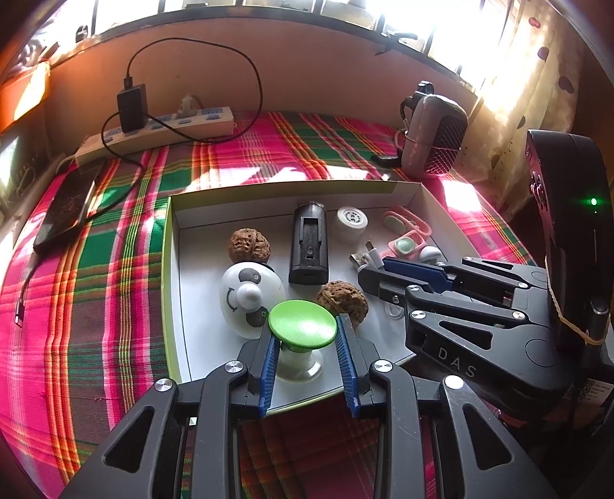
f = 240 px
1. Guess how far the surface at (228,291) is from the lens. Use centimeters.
From the viewpoint of this photo, the surface at (228,291) is 12.5 centimeters away.
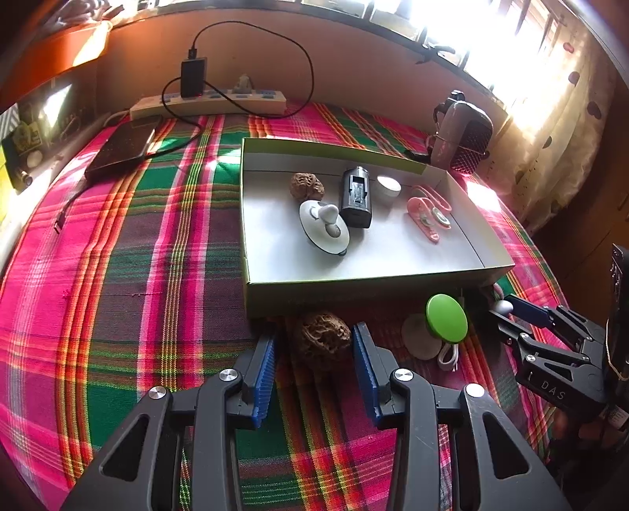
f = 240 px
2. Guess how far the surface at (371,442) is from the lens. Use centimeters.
From the viewpoint of this photo, the surface at (371,442) is 10.2 centimeters away.
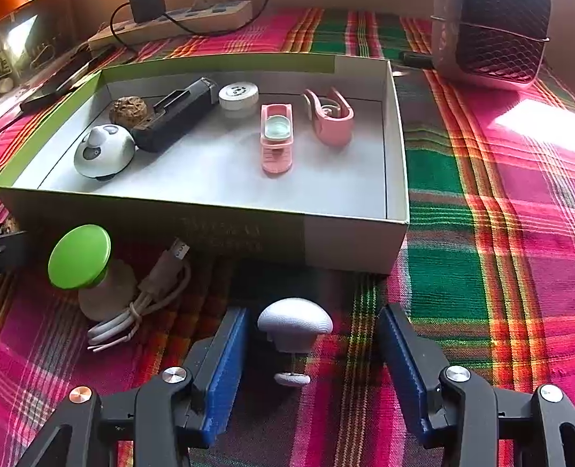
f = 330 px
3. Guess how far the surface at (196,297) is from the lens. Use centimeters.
From the viewpoint of this photo, the surface at (196,297) is 13.7 centimeters away.
